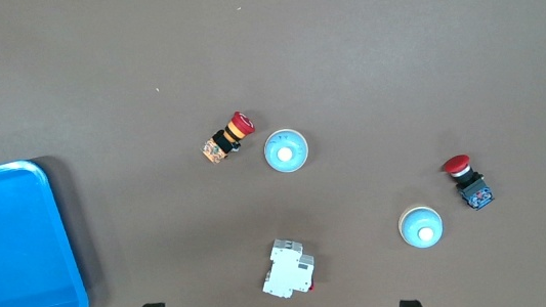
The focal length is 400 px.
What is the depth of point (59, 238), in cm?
58.6
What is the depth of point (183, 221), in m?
0.614
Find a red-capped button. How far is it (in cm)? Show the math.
Position in the image: (457, 163)
Opposite edges: (446, 171), (468, 156)
Apparent size = sqrt((468 - 446)**2 + (171 - 156)**2) = 27 px
Physical size ~ 3.7 cm
Distance = focal length * physical size / apparent size = 400 * 3.7 / 27 = 54.8 cm
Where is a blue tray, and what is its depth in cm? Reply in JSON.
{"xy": [32, 291], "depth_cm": 63.6}
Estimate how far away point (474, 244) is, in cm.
61.0
